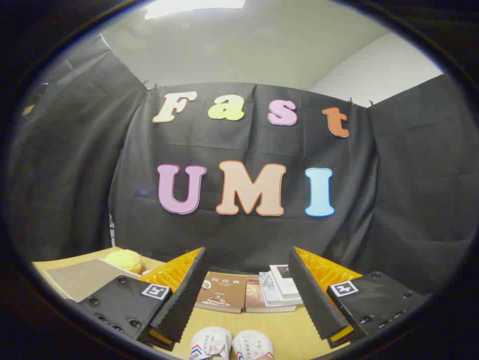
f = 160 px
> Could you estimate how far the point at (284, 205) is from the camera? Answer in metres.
0.849 m
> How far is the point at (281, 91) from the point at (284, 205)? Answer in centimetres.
97.2 cm
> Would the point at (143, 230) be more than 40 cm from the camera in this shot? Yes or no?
yes
